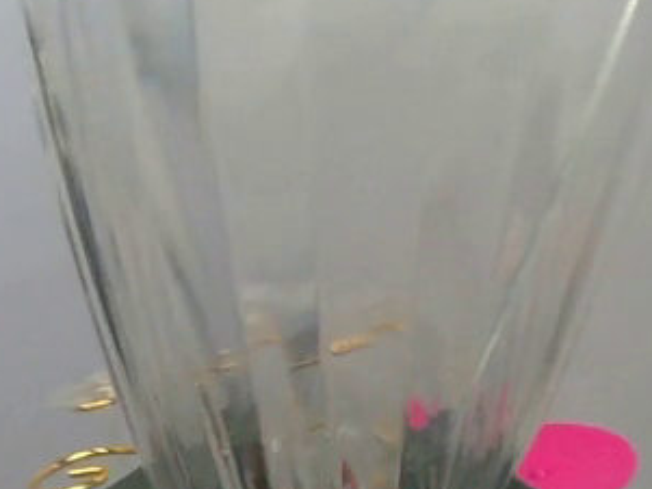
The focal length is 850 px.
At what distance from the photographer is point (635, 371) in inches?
27.36

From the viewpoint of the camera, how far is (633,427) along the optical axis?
711 mm

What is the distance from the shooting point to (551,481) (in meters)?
0.319

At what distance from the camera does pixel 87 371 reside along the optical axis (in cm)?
99.2

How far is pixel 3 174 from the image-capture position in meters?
0.946

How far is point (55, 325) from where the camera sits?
970 mm

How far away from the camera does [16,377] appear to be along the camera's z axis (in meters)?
0.930

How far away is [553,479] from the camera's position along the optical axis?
1.049 feet

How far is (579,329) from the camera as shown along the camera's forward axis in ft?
2.331
